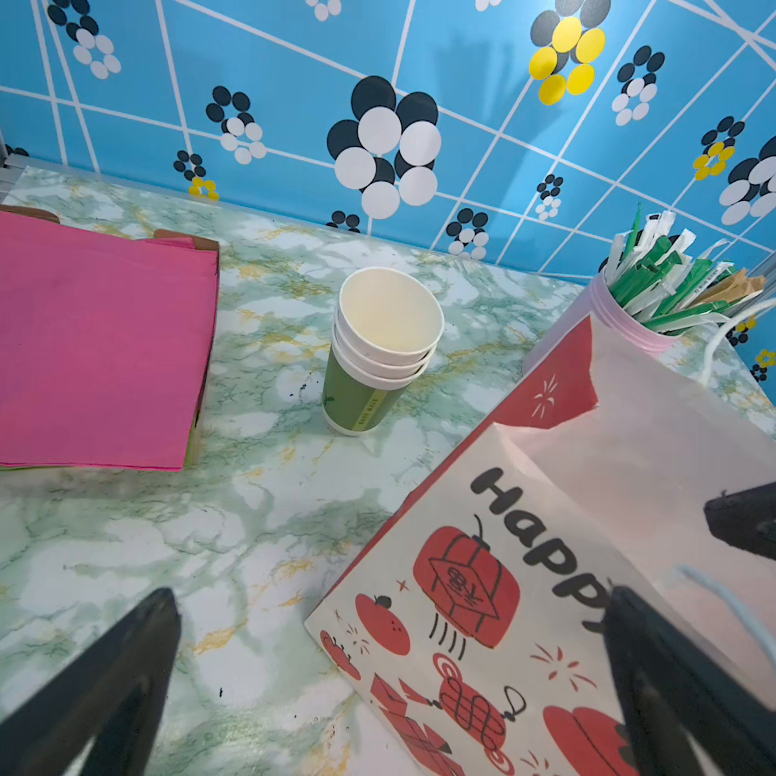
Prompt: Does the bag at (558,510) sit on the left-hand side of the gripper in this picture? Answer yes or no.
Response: no

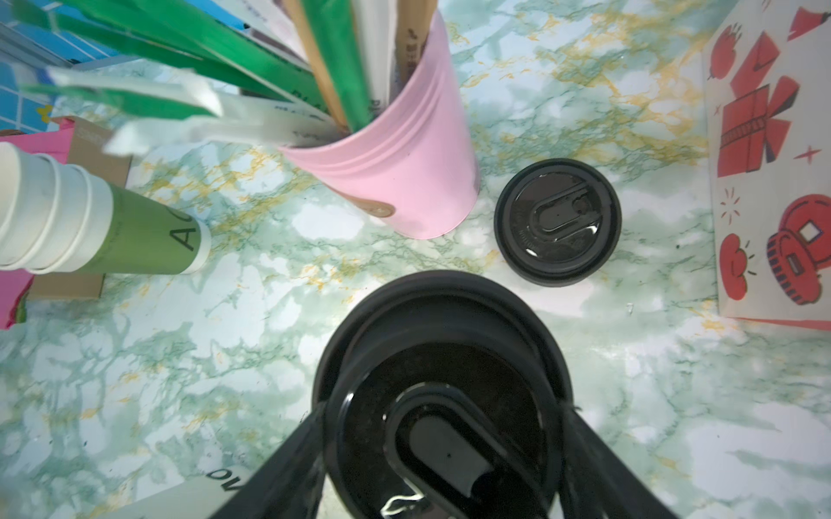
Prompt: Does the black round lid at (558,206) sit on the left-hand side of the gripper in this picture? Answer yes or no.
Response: no

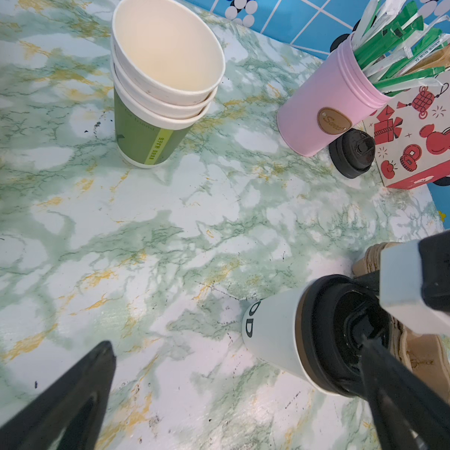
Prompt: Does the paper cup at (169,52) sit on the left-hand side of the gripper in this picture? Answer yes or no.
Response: yes

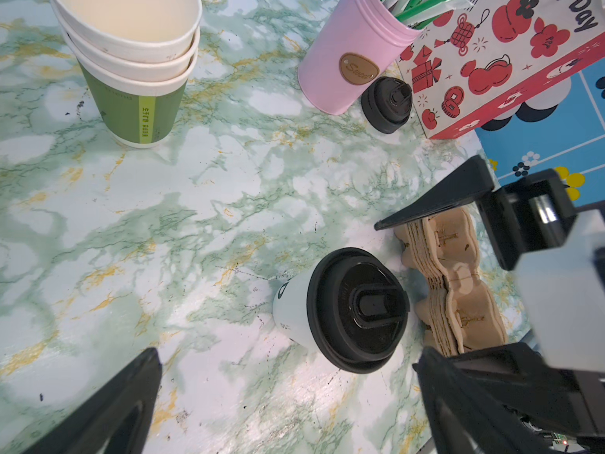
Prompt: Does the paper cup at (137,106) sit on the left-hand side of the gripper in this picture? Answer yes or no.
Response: yes

